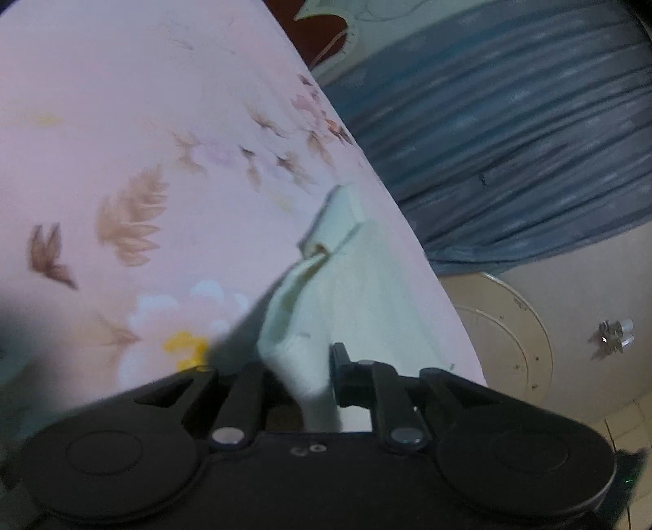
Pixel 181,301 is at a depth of 90 mm.
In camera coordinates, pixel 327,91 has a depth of 1364 mm.
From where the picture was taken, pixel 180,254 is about 97 mm away.
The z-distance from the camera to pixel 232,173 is 140 mm.
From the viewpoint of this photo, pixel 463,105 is 1200 mm away.
